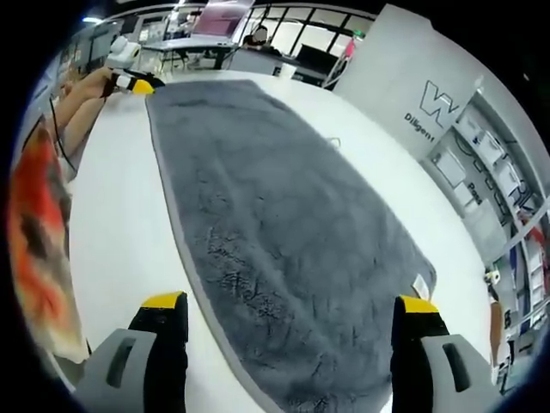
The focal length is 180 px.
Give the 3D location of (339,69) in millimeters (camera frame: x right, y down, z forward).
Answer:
(795, -2136, 1967)

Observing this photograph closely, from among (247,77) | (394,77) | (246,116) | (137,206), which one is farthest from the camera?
(394,77)

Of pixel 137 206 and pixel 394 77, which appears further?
pixel 394 77

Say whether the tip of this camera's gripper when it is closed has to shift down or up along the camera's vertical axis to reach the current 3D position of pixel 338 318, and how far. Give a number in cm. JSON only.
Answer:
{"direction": "down", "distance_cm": 4.8}

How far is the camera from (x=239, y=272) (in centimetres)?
14.8

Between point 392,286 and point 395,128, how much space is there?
2.68 meters

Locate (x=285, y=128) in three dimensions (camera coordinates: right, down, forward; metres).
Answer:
(0.001, -0.168, 0.332)

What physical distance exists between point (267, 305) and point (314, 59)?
12.718 feet

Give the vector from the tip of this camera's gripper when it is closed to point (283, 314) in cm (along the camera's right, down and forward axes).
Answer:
(-1.3, 3.0, 1.0)

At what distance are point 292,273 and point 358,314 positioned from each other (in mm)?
88

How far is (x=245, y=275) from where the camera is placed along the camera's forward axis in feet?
0.49

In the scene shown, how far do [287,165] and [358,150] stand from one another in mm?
273

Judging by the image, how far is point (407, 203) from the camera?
36.9 centimetres

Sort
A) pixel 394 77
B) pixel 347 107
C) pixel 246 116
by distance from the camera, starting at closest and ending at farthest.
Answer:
pixel 246 116
pixel 347 107
pixel 394 77

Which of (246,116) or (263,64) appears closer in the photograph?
(246,116)

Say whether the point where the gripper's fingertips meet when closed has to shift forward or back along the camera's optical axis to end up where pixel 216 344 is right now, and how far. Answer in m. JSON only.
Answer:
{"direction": "back", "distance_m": 0.022}

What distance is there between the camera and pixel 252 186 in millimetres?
212

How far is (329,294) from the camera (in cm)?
16.4

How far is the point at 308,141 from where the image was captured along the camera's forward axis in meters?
0.33

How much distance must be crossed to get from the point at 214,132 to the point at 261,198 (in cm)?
14.6

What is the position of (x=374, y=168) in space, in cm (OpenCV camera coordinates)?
(21.8, -11.1, 39.7)

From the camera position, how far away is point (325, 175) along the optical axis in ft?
0.92

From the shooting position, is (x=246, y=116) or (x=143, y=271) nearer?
(x=143, y=271)

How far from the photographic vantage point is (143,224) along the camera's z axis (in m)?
0.14

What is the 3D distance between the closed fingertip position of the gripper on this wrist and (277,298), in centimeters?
3.1

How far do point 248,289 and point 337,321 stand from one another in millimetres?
91

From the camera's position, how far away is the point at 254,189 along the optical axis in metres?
0.21
